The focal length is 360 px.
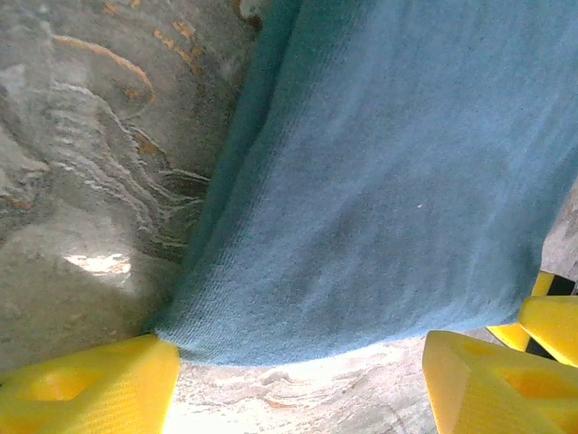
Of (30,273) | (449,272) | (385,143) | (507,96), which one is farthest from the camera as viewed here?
(449,272)

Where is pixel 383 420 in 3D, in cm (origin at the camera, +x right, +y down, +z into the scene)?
(7.1, 15.9, 27.6)

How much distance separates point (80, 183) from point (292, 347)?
0.234 feet

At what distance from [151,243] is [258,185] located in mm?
28

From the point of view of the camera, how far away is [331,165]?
8.3cm

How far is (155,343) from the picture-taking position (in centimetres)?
8.4

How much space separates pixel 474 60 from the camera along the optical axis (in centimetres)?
9.7

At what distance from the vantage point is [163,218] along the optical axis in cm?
7.7

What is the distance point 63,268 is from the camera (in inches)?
2.71

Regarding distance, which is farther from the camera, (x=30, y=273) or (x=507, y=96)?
(x=507, y=96)

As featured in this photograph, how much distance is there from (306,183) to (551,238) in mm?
373

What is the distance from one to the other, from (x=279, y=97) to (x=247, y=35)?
14 millimetres

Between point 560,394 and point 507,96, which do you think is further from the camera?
point 507,96

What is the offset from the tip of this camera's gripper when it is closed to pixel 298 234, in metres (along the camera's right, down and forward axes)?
(0.000, -0.031, -0.006)

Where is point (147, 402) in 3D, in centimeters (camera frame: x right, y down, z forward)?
(-3.3, 4.1, 7.9)

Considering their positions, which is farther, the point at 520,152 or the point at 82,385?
the point at 520,152

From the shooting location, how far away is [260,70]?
7.1 cm

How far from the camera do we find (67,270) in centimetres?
6.9

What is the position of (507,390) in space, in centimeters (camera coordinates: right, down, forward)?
(3.8, 3.0, 6.2)

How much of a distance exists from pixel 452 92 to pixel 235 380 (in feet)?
0.377

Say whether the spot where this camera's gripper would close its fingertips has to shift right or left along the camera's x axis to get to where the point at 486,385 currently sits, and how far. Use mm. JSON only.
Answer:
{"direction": "right", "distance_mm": 34}

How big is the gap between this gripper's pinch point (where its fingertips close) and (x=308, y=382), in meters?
0.079

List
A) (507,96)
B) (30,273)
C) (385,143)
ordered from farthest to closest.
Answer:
(507,96) → (385,143) → (30,273)

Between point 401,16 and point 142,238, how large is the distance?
0.072 metres

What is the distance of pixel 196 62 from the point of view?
66 millimetres

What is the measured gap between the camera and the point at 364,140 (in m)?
0.086

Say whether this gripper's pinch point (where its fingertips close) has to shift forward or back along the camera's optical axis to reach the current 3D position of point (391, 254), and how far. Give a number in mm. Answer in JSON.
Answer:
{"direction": "forward", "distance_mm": 24}
